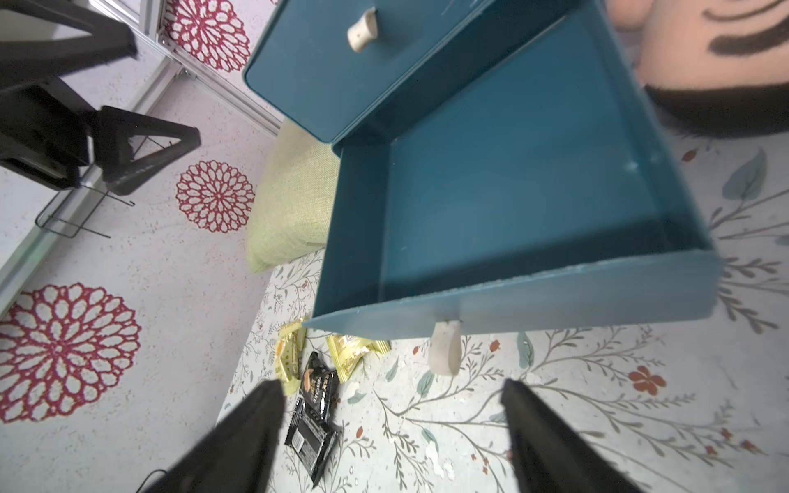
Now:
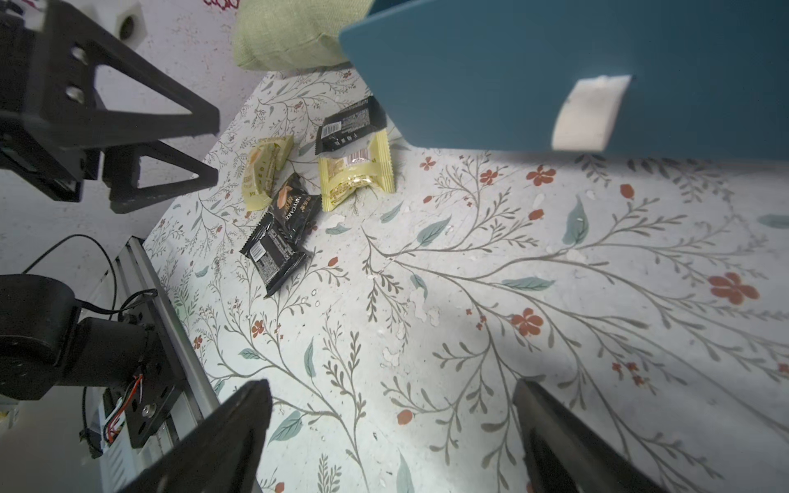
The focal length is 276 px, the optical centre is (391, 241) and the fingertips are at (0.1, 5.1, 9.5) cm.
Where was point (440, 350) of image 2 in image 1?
out of view
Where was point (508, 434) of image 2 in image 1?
out of view
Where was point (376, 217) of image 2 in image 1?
[382, 377]
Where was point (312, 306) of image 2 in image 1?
[353, 486]
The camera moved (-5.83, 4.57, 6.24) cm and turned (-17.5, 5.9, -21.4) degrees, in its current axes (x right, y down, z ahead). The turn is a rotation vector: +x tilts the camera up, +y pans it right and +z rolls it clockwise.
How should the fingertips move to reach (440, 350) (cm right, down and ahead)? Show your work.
Same point in image 1: out of view, so can't triangulate
Depth ≈ 17.8 cm
Right of the camera ≈ 3.2 cm
Down from the camera ≈ 6.6 cm
From the fingertips = (right, down, depth) - fingertips = (3.2, 6.6, 17.8) - (0.1, 5.1, 9.5) = (3.1, 1.5, 8.3) cm
Would closing now pinch that exact spot? no
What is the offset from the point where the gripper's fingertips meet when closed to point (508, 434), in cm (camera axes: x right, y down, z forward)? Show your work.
Same point in image 1: out of view, so can't triangulate
Depth ≈ 14.4 cm
Right of the camera ≈ 6.1 cm
Down from the camera ≈ 9.4 cm
From the fingertips = (right, down, depth) - fingertips = (6.1, 9.4, 14.4) - (0.1, 5.1, 9.5) = (6.0, 4.3, 4.9) cm
Would closing now pinch that exact spot? no
